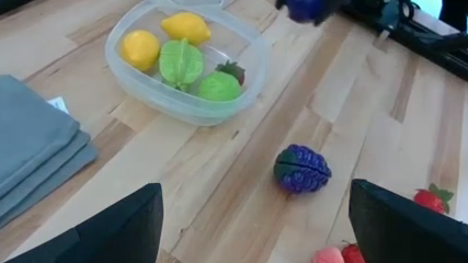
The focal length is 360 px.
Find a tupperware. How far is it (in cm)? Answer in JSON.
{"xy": [196, 107], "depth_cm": 35.7}
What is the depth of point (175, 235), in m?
0.32
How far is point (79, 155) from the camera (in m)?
0.33
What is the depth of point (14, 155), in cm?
30.6
